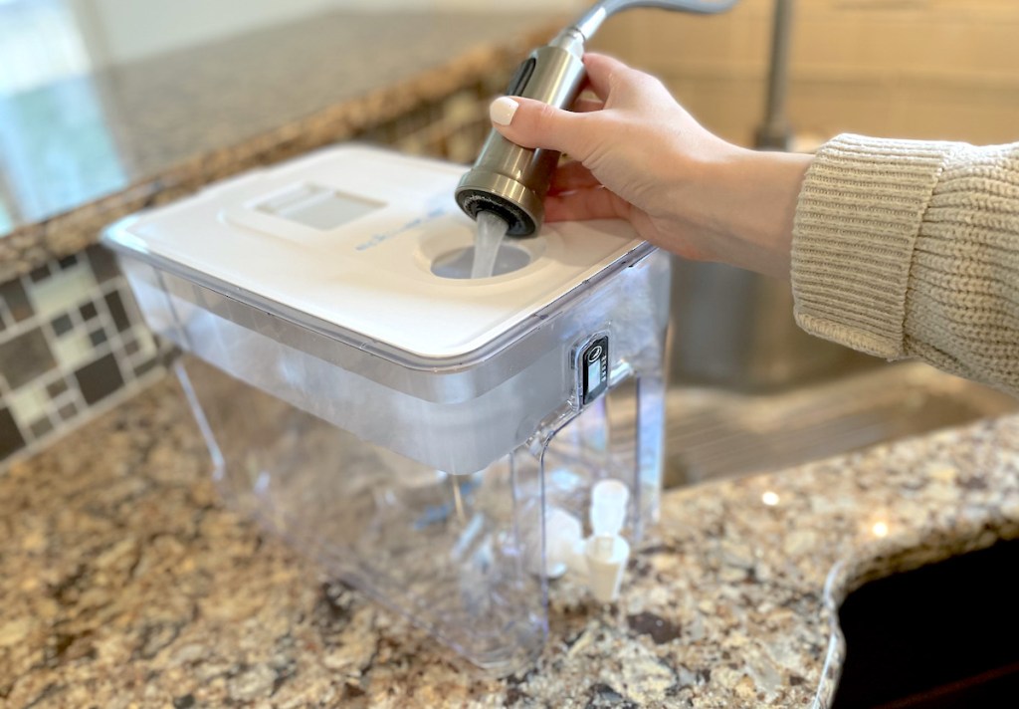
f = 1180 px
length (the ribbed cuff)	0.090 m
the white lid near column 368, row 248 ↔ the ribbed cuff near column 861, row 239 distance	0.223 m
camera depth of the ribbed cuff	0.506 m
